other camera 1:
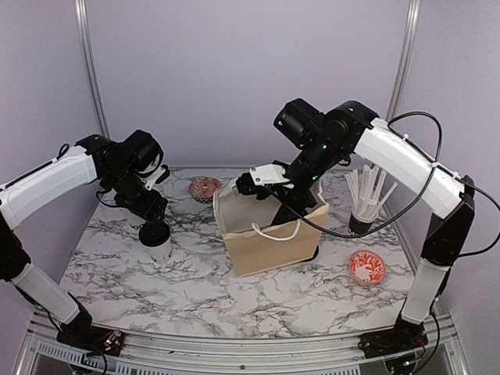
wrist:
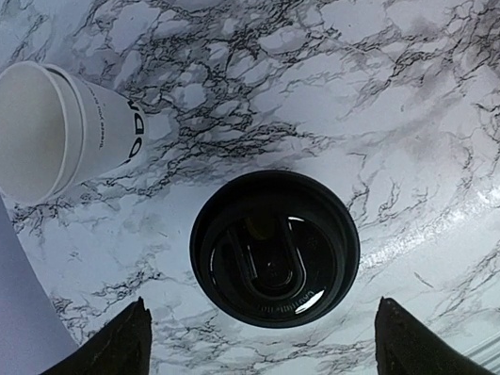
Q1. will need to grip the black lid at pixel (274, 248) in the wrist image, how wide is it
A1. The width of the black lid at pixel (274, 248) in the wrist image is 8.7 cm.

